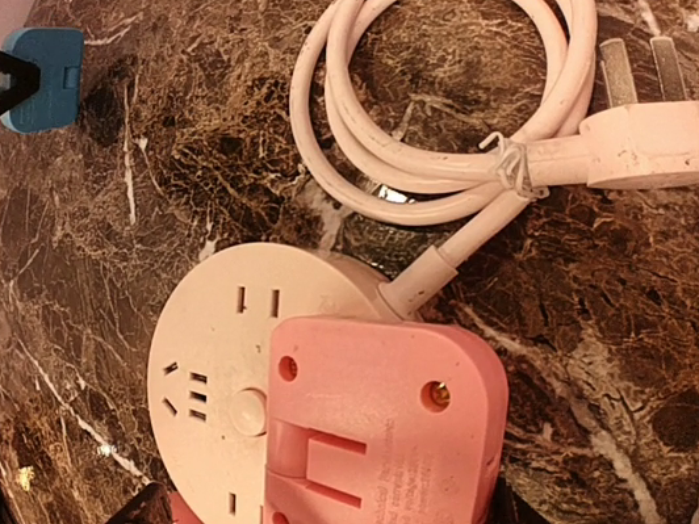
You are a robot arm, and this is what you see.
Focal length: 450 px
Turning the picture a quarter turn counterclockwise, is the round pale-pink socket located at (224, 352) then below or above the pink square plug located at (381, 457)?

below

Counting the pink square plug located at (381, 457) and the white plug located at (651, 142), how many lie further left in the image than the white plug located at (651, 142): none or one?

one

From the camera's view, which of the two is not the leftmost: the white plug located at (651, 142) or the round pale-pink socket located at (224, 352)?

the white plug

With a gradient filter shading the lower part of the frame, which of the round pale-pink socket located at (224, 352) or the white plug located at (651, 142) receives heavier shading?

the round pale-pink socket

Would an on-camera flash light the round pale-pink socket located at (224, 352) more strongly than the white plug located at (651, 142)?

no

